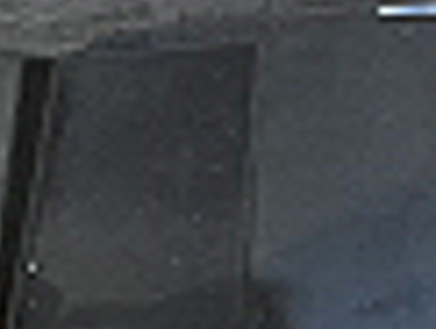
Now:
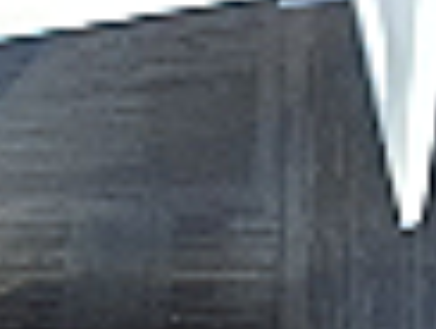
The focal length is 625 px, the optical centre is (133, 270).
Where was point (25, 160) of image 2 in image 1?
out of view
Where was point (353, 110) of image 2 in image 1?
out of view
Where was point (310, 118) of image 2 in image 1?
out of view
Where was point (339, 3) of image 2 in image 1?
out of view
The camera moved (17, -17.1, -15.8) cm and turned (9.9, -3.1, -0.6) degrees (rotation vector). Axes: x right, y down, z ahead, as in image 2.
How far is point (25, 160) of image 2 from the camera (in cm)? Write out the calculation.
In image 1: out of view, so can't triangulate
Depth ≈ 101.8 cm
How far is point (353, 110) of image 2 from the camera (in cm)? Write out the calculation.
In image 1: out of view, so can't triangulate
Depth ≈ 84.1 cm
